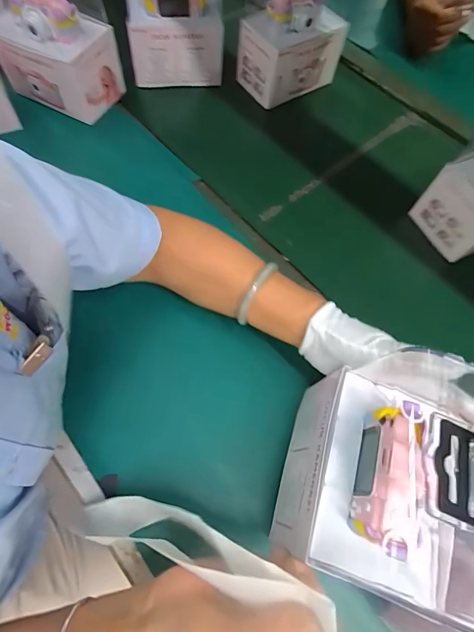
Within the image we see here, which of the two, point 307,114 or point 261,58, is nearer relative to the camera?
point 261,58

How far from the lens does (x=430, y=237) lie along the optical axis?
1.686 feet

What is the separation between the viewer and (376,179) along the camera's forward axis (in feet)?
1.84

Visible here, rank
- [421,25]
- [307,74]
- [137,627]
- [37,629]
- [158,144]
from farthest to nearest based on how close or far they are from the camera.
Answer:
1. [421,25]
2. [307,74]
3. [158,144]
4. [37,629]
5. [137,627]

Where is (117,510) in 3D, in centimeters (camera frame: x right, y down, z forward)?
(-10.6, 16.9, 32.4)

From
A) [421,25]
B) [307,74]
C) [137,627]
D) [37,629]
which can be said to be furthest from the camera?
[421,25]

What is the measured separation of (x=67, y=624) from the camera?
26.9 centimetres

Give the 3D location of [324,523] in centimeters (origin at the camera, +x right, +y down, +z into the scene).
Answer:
(6.2, 14.6, 26.8)

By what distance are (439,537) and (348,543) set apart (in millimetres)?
67

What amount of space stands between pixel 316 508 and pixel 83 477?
0.22 meters

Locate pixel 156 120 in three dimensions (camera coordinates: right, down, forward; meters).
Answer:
(-0.144, -0.351, 0.609)

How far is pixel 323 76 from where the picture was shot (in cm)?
60.8

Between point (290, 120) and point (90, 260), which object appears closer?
point (90, 260)

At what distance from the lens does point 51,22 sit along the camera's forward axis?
428mm

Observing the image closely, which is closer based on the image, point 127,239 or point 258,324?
point 127,239

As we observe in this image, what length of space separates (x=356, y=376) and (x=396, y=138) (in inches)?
18.81

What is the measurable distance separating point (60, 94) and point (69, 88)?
0.075 feet

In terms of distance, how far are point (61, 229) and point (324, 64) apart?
0.57m

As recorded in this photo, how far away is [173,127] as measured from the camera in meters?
0.62

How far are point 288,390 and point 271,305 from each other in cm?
12.3

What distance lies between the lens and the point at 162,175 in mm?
514

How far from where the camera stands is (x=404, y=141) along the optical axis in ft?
1.93

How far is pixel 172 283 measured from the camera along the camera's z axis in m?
0.38
